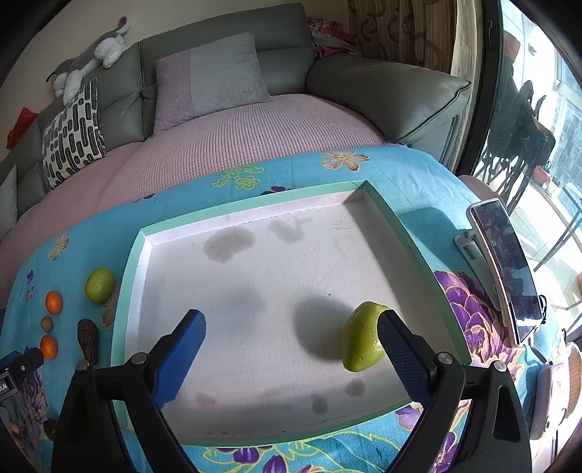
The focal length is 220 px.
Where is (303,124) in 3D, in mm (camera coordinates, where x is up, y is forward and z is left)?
(280, 439, -30)

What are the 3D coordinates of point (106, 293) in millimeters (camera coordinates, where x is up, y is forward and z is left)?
(-54, 209, 233)

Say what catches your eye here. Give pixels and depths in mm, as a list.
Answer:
- tray (251, 203): 248 mm
- green fruit (359, 338): 137 mm

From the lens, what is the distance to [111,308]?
0.21m

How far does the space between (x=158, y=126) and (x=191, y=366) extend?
0.74 meters

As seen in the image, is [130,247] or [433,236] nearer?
[433,236]

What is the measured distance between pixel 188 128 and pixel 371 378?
0.68 metres

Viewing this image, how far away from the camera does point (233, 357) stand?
167 millimetres

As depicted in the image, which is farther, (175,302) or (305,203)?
(305,203)

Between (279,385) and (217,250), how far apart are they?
0.510 feet

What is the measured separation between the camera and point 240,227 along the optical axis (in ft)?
0.85

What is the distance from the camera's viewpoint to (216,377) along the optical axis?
0.513 feet

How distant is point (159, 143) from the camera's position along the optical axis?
50.3 cm

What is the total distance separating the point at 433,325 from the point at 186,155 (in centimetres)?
50.8

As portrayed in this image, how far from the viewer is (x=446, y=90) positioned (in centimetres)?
32.3

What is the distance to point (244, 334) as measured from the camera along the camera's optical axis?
180mm

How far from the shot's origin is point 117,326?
0.16m

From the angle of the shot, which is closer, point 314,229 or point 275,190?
point 314,229
